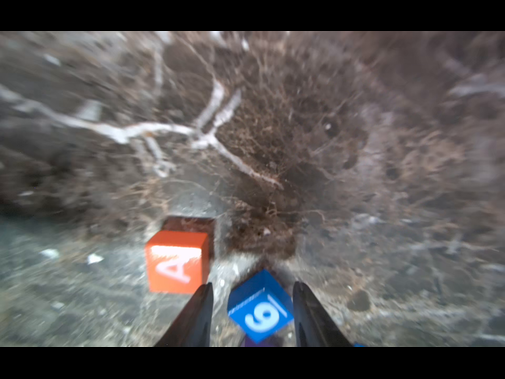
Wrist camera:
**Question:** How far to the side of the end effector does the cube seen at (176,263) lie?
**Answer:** 1.6 inches left

